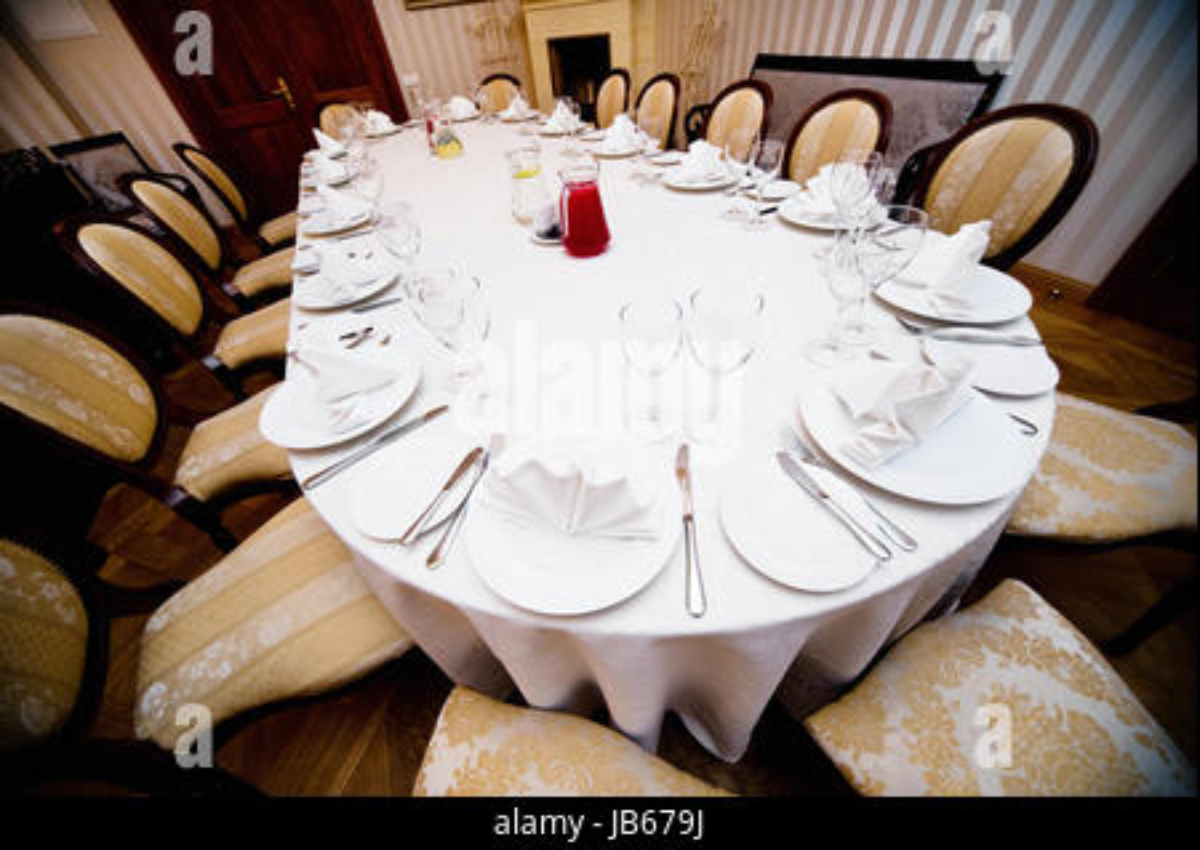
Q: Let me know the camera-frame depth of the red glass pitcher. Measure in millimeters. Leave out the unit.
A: 1241
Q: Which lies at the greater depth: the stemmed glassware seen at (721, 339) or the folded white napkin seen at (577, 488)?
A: stemmed glassware
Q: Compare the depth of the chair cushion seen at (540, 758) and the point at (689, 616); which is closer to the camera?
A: point at (689, 616)
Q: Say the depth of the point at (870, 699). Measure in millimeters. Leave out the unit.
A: 799
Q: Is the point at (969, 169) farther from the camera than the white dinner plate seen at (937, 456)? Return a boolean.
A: True
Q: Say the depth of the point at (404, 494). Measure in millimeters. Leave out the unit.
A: 732
